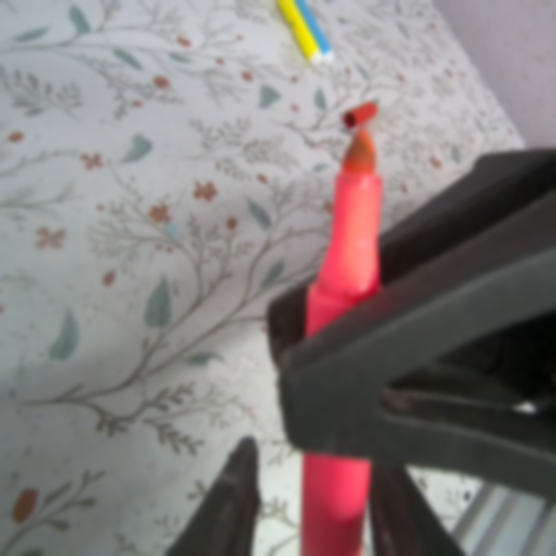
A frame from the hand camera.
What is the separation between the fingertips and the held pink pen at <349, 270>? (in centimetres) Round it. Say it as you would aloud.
six centimetres
